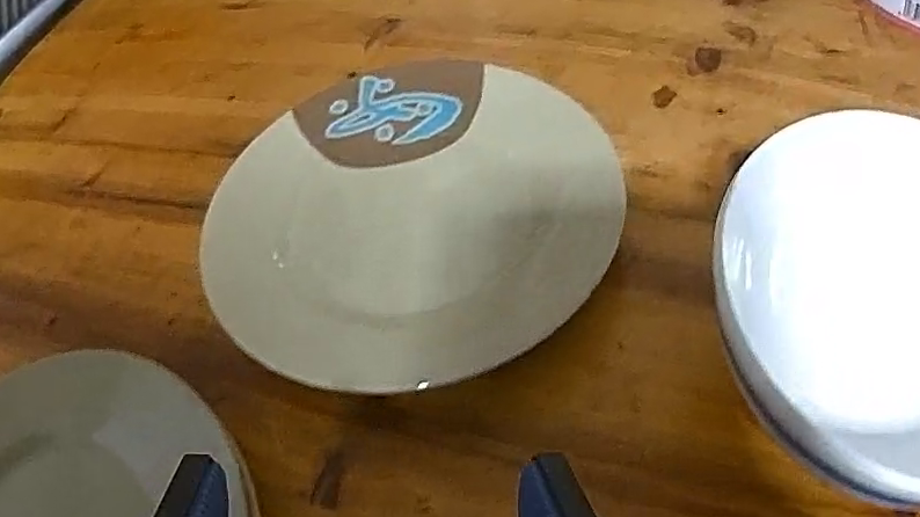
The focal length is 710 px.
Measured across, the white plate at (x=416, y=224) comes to 15 centimetres.
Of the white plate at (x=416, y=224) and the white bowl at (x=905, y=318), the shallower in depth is the white bowl.
